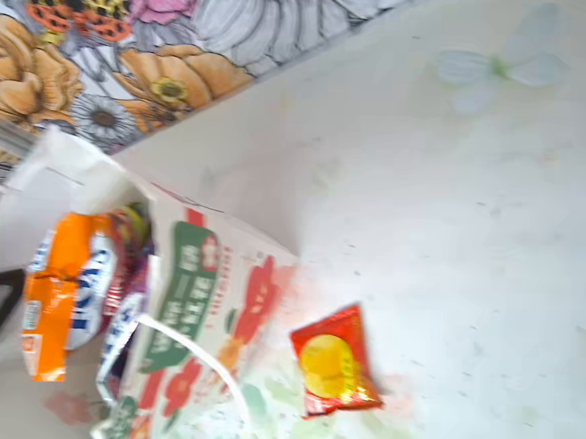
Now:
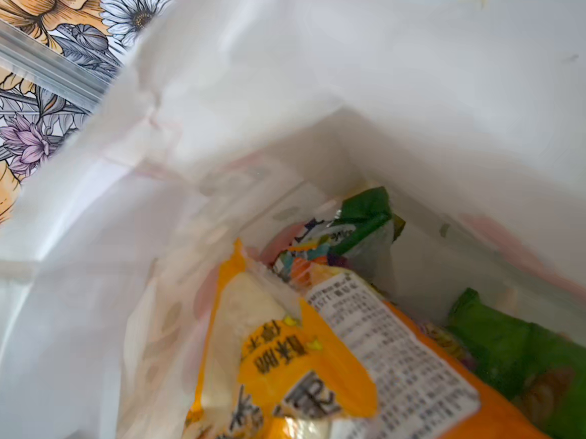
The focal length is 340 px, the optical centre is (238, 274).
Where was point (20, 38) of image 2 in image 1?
[12, 128]
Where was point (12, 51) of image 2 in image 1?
[5, 137]
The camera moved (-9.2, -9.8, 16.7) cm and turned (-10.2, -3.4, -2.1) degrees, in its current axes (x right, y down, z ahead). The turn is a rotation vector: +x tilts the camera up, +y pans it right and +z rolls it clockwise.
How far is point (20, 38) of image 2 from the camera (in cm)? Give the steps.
Match in image 1: (12, 128)
Lens distortion: small, but non-square pixels can throw off triangulation
Depth ~ 49.2 cm
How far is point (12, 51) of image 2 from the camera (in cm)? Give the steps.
Match in image 1: (5, 137)
Lens distortion: small, but non-square pixels can throw off triangulation
Depth ~ 49.4 cm
